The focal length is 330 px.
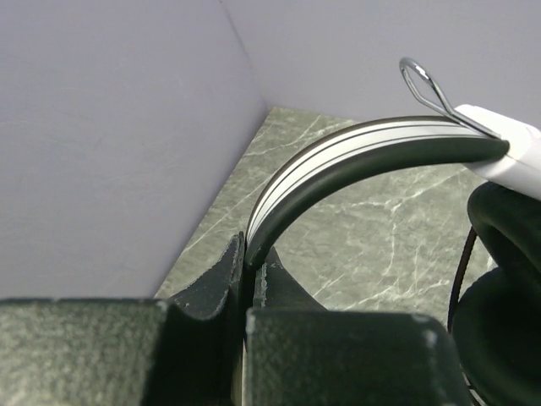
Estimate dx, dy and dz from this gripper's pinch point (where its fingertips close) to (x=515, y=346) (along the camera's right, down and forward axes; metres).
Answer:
(0.121, 0.049, 0.004)

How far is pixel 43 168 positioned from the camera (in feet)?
1.312

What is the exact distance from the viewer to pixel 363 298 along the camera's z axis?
47.6cm

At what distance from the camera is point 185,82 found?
1.773ft

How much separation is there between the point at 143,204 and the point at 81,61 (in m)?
0.222

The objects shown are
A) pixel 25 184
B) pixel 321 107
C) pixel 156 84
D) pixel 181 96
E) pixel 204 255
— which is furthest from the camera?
pixel 321 107

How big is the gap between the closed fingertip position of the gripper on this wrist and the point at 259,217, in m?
0.039

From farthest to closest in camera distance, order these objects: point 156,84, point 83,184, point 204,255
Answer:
point 204,255, point 156,84, point 83,184

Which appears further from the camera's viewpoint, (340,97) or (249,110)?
(249,110)

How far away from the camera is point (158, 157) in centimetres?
53.6

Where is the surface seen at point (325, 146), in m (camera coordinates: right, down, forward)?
(0.018, -0.019, 0.109)

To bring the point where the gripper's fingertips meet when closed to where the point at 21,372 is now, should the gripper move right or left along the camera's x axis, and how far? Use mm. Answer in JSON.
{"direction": "left", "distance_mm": 17}

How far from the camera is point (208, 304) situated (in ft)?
0.255

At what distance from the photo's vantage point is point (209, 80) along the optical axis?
1.906 ft

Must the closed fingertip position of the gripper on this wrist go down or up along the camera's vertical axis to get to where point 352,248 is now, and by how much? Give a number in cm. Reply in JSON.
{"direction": "down", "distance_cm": 5.0}

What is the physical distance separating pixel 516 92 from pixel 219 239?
502 millimetres

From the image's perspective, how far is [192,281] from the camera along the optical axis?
58.6cm

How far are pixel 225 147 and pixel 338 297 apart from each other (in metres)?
0.361

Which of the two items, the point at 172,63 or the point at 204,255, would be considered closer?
the point at 172,63

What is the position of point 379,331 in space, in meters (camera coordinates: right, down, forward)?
(0.012, 0.013, 0.034)

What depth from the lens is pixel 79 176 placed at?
439 millimetres

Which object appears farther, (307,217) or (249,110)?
(249,110)

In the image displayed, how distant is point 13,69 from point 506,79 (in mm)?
589

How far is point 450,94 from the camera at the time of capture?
488 millimetres

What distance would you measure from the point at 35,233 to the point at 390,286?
478 mm

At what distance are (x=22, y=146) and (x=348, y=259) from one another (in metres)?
0.454

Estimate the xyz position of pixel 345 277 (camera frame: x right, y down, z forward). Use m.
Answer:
(0.114, 0.110, 0.499)
